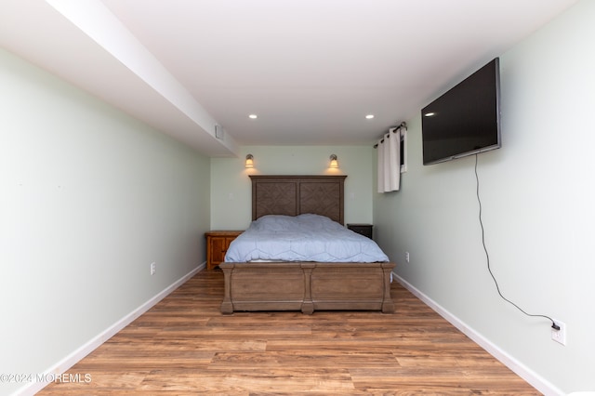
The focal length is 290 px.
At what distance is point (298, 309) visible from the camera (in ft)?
9.30

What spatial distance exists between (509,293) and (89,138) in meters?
3.08

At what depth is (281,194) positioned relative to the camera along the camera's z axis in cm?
490

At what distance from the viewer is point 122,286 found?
2.48 metres

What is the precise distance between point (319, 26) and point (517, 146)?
1.42 m

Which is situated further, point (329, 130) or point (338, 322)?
point (329, 130)

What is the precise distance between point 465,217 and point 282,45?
6.30 ft

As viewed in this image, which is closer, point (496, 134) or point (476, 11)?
point (476, 11)

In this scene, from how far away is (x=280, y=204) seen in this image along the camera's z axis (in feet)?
16.1

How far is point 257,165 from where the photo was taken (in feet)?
16.4

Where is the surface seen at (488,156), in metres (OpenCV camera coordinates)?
(1.36, -0.30, 2.08)

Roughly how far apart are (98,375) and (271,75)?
92.0 inches

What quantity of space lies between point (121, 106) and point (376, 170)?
3681 millimetres

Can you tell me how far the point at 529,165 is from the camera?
174cm

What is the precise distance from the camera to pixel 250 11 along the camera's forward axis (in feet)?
4.98

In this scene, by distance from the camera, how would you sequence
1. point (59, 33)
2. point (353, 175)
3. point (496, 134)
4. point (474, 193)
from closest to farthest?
point (59, 33) → point (496, 134) → point (474, 193) → point (353, 175)

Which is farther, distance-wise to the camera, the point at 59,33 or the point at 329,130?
the point at 329,130

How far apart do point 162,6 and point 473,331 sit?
2963 mm

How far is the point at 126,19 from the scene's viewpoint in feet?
5.20

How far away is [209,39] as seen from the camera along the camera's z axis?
1.77 metres

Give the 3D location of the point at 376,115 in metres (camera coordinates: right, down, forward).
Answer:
(0.91, -0.94, 3.32)

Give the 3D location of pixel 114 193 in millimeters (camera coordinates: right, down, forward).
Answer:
(-1494, -34, 2387)

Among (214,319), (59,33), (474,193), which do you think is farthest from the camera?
(214,319)
